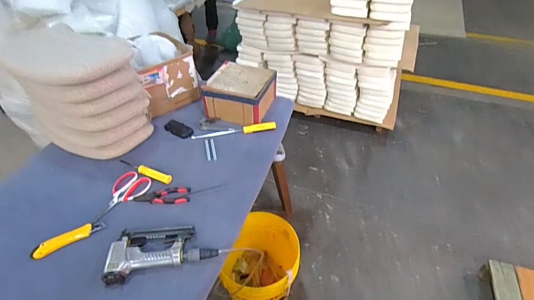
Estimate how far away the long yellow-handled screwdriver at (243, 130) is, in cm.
107.7
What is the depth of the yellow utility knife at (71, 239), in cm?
78.3
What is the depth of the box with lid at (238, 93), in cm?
116.2
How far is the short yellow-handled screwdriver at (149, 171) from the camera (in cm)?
95.2
